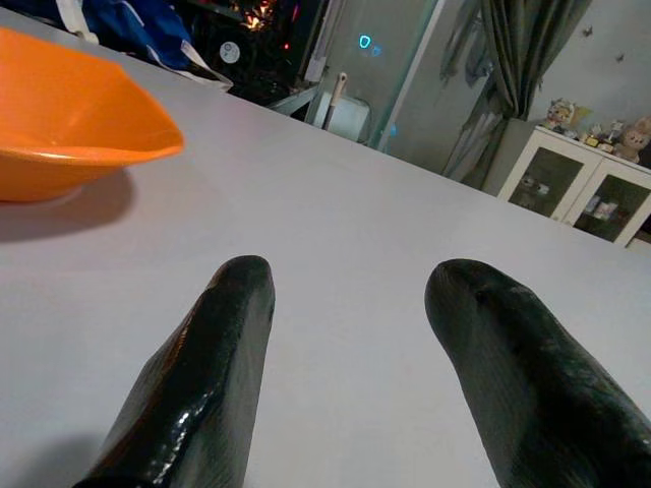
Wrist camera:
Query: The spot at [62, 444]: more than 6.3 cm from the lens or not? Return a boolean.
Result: True
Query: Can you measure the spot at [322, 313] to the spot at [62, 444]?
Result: 11.8 cm.
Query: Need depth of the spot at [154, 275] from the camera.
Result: 18.6 cm.
